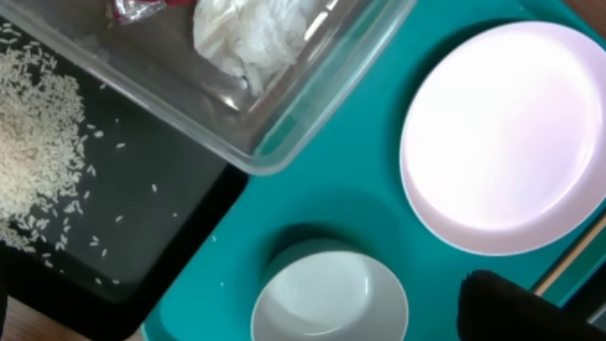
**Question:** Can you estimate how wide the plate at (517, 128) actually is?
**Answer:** The plate at (517, 128): about 19 cm.

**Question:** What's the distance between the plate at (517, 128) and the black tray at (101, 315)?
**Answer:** approx 37 cm

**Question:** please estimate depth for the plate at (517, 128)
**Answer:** Its depth is about 38 cm.

